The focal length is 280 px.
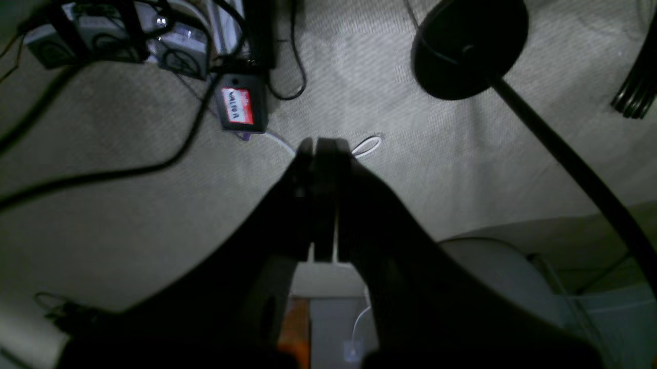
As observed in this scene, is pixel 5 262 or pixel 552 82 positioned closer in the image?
pixel 552 82

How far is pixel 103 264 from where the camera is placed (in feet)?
3.630

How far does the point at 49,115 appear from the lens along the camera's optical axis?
25.37 inches

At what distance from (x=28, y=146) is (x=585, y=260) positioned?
6.534ft

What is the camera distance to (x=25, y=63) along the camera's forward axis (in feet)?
1.832

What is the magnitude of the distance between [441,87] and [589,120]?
407 mm

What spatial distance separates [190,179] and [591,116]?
3.433 feet

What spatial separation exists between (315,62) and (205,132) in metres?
0.326

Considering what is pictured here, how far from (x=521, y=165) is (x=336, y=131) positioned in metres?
0.542

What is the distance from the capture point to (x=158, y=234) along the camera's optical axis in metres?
0.978

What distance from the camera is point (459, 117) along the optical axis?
67.7 centimetres

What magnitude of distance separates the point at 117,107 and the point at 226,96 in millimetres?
315

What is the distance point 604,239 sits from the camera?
1091 millimetres

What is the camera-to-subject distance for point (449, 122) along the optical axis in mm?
686

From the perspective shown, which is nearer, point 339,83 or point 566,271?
point 339,83

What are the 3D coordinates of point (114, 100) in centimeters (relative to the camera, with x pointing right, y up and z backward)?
(-48.1, 18.9, -62.5)

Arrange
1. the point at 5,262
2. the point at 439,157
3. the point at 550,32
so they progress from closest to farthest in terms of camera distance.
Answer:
the point at 550,32, the point at 439,157, the point at 5,262

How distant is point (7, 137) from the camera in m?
0.683

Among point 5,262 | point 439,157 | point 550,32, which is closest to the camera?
point 550,32

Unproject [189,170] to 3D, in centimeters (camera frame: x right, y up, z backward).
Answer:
(-38.7, 4.0, -77.7)

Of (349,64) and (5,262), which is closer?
(349,64)

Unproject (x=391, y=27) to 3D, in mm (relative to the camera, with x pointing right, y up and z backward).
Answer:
(119, 298, -531)

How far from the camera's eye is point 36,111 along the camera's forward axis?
63.7 cm
